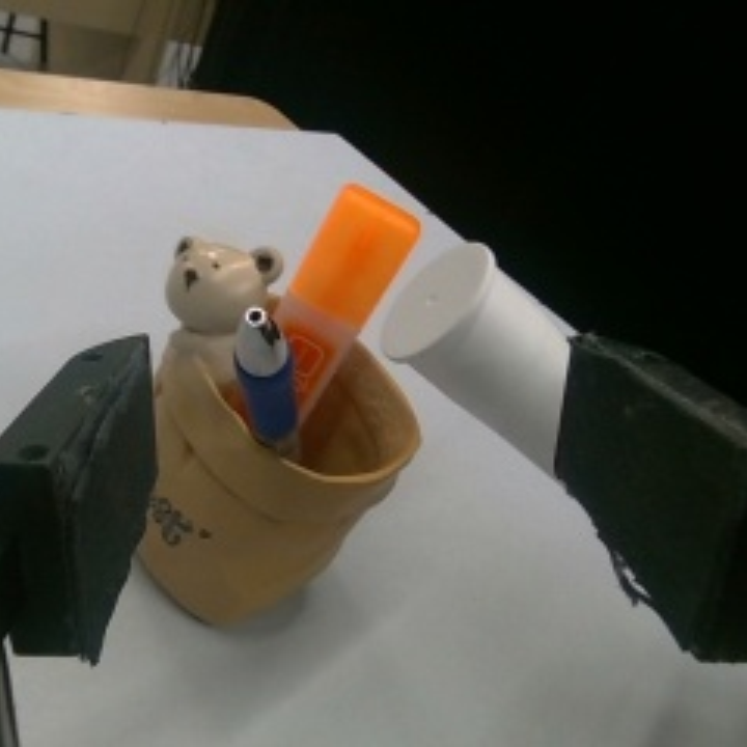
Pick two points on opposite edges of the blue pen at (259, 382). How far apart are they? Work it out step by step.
Physical span ~ 1.0 cm
Endpoints: (240, 385), (289, 379)
Span in pixels = sqrt((289 - 240)**2 + (385 - 379)**2) = 49 px
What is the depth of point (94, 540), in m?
0.08
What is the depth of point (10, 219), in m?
0.33
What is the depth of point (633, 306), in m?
1.05
